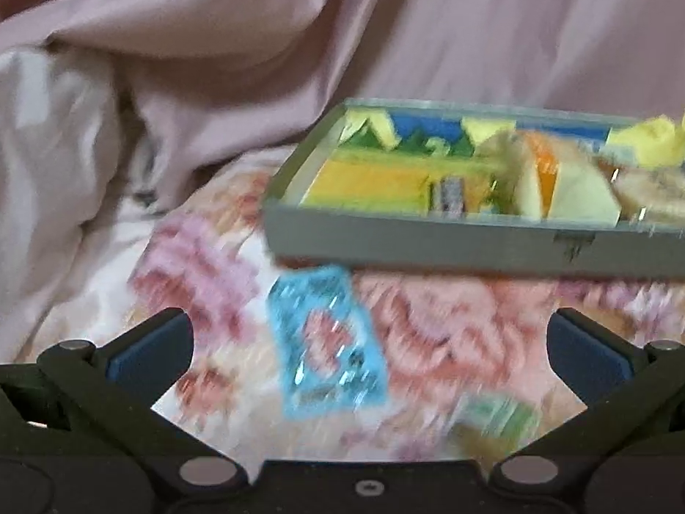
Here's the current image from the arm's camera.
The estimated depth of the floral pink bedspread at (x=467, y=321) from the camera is 13 inches.
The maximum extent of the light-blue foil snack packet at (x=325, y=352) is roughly 4 inches.
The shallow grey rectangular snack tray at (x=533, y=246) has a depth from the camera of 12 inches.
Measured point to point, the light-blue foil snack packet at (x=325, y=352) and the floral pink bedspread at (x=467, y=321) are 4 inches apart.
